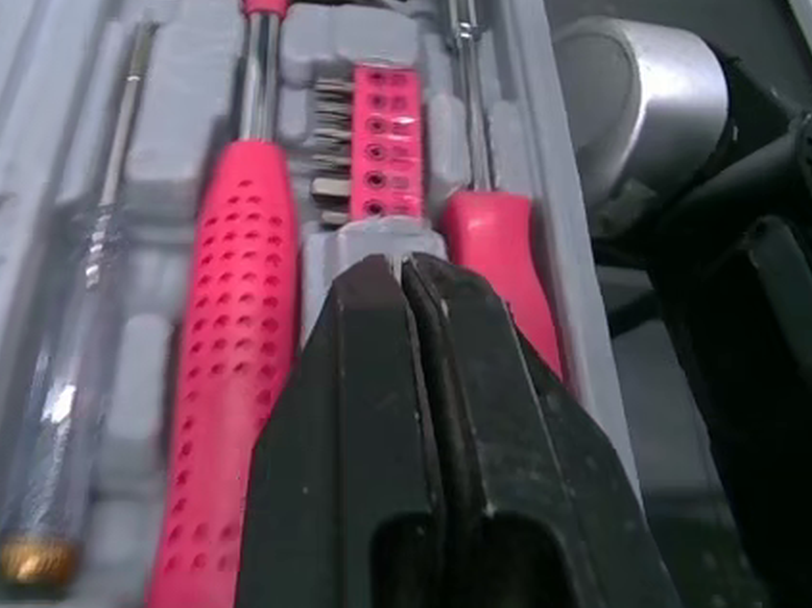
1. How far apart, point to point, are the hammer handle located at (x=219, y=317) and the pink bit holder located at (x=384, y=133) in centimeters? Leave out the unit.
5.9
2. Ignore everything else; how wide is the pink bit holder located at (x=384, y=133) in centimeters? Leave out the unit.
1.6
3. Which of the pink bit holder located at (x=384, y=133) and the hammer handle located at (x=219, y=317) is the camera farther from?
pink bit holder
